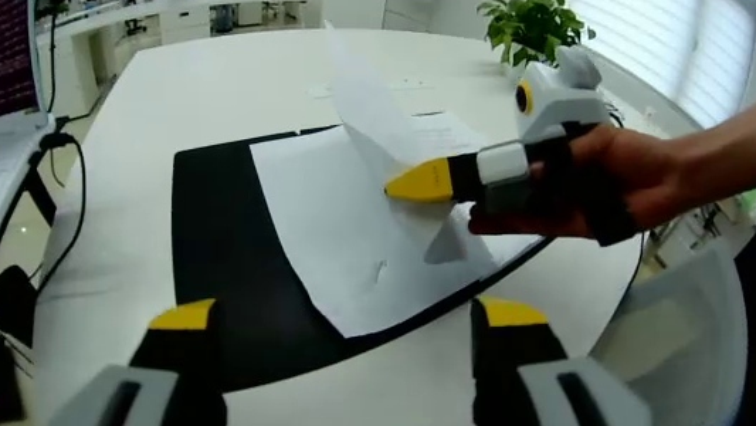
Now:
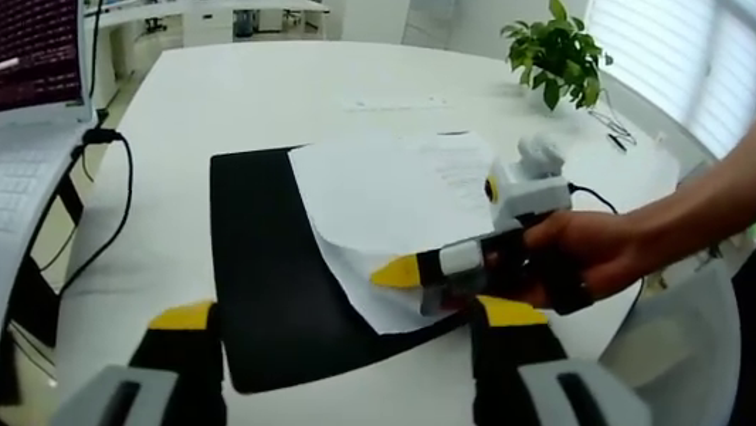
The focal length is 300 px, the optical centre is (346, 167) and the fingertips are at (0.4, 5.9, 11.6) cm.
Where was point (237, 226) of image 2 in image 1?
[198, 222]
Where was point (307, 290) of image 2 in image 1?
[282, 285]
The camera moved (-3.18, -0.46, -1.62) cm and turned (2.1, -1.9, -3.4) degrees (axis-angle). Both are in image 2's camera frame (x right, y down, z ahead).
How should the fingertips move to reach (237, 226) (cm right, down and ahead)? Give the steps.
In image 1: (198, 222)
Lens distortion: too large to triangulate
Estimated depth ≈ 30.9 cm
Right of the camera ≈ -11.9 cm
Down from the camera ≈ 6.5 cm
Offset = (right, down, depth) - fingertips = (-11.9, 6.5, 30.9) - (0.4, 5.9, 11.6) = (-12.3, 0.6, 19.3) cm
Between the fingers? no
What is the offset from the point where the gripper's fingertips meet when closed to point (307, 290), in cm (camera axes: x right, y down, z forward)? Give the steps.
In image 1: (282, 285)
Lens distortion: too large to triangulate
Estimated depth ≈ 25.9 cm
Right of the camera ≈ -3.6 cm
Down from the camera ≈ 11.4 cm
Offset = (right, down, depth) - fingertips = (-3.6, 11.4, 25.9) - (0.4, 5.9, 11.6) = (-4.0, 5.5, 14.3) cm
Between the fingers? no
